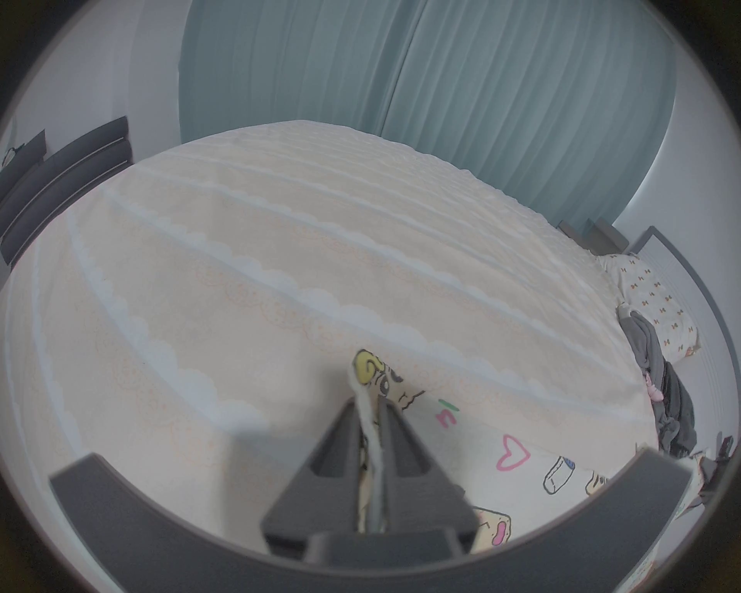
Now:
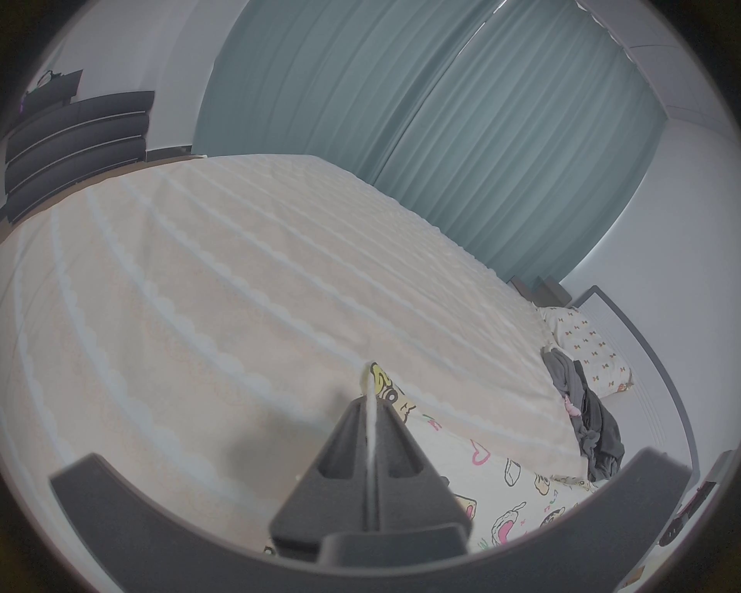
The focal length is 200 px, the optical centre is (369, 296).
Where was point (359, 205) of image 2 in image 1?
[358, 151]
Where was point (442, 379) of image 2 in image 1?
[531, 435]
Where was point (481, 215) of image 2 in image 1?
[514, 151]
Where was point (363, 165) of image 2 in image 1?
[363, 118]
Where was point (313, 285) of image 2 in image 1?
[239, 281]
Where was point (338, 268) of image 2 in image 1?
[304, 235]
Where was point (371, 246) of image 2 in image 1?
[375, 192]
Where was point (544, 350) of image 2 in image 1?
[621, 313]
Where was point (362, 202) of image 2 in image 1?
[363, 149]
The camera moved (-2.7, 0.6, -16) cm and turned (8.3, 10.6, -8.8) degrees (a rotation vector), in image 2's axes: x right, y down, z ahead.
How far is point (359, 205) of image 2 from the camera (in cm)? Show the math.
Match in image 1: (358, 151)
Lens distortion: too large to triangulate
Depth by eye ≈ 61.7 cm
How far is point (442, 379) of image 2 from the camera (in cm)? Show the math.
Match in image 1: (531, 435)
Lens distortion: too large to triangulate
Depth by eye ≈ 25.3 cm
